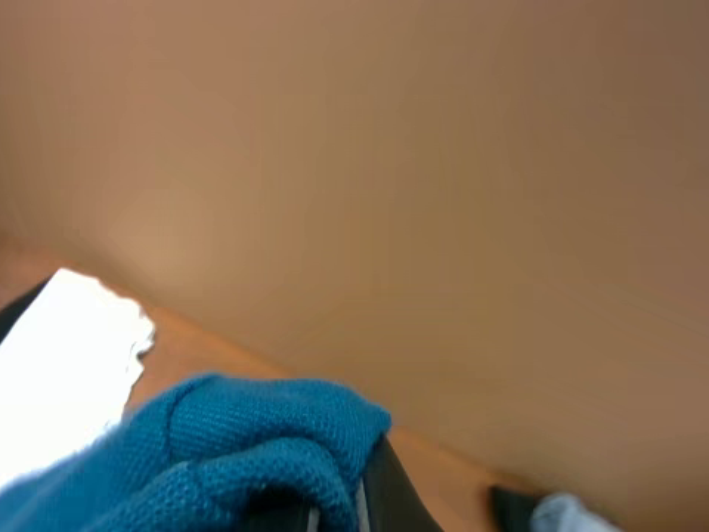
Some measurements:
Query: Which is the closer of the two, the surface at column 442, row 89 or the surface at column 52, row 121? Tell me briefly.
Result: Should be the surface at column 442, row 89.
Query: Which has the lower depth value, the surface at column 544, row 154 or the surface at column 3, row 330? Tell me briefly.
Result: the surface at column 544, row 154
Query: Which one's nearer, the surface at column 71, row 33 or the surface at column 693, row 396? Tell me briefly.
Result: Pretty sure it's the surface at column 71, row 33.
